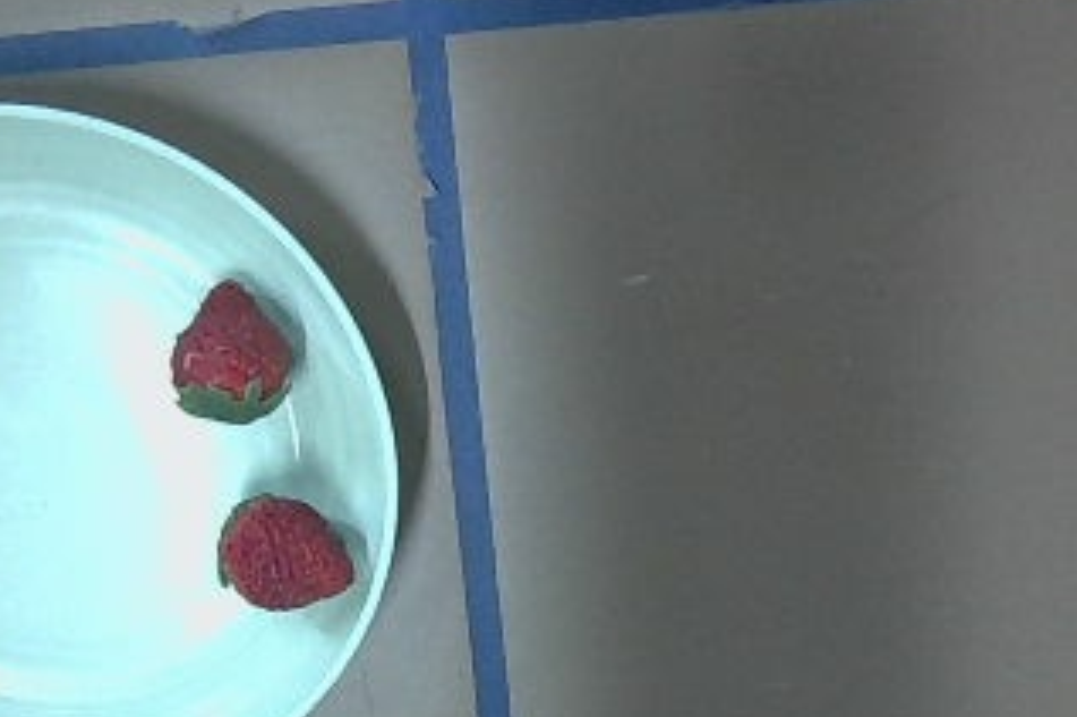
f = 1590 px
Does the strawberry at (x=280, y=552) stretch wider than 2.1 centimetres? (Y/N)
Y
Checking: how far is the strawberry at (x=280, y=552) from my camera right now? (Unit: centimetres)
41.9 centimetres
